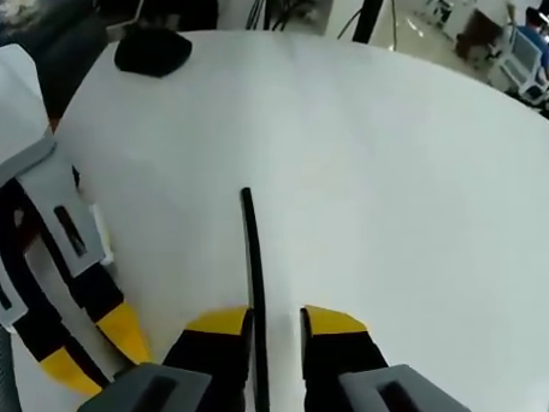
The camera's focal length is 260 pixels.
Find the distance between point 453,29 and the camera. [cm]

217.9 cm

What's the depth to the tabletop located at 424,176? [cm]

20.7 cm

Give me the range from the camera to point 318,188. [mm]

186 mm

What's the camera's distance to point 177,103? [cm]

20.6 cm

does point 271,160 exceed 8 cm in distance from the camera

yes

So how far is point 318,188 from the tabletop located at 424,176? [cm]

11.0 cm

